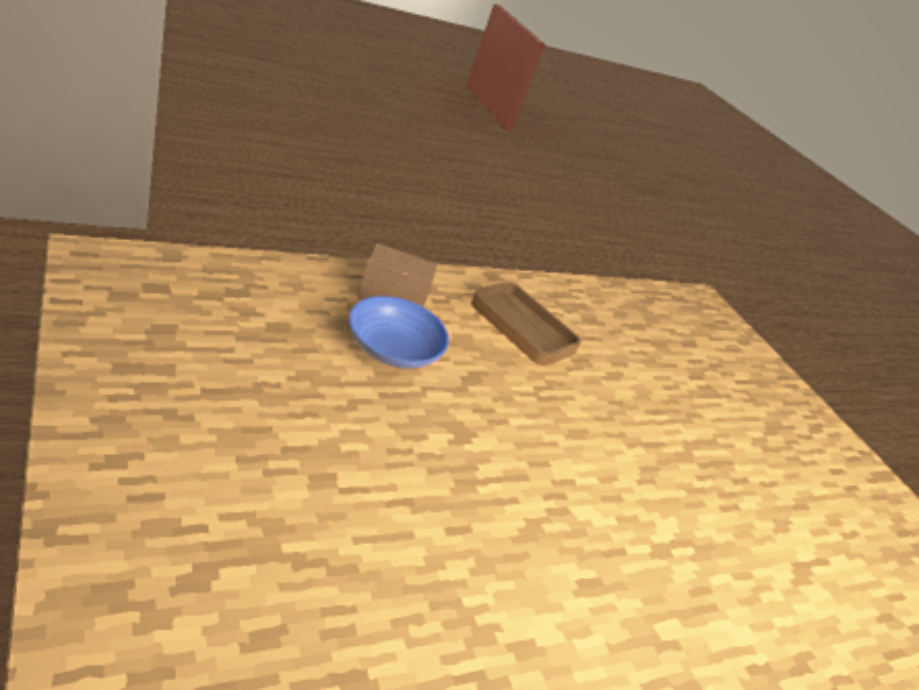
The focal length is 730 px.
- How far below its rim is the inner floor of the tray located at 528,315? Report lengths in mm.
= 16
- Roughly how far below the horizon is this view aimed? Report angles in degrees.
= 35
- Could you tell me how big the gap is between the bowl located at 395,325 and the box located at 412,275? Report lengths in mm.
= 16
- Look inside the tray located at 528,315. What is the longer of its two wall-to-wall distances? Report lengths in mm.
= 147
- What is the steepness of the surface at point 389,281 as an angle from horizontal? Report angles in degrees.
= 89
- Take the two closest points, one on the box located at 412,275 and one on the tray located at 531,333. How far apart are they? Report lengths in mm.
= 75
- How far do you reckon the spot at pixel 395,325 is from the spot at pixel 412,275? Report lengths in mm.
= 69
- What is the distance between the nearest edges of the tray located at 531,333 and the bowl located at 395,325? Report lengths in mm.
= 117
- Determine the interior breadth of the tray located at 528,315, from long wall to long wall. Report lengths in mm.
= 83
